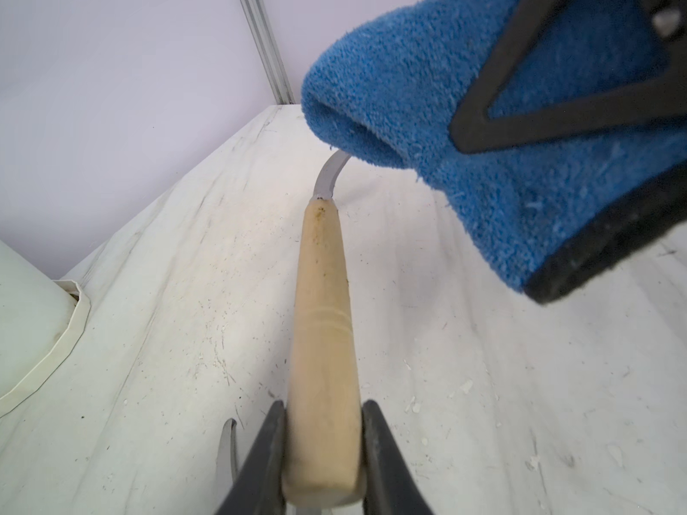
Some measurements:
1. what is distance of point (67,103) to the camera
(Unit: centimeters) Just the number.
38.1
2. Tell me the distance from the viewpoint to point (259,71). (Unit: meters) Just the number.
0.632
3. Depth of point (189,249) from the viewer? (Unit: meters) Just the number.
0.370
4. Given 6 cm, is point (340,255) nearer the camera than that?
no
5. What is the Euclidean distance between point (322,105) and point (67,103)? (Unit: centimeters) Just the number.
47.0
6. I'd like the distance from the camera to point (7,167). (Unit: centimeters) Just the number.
34.6
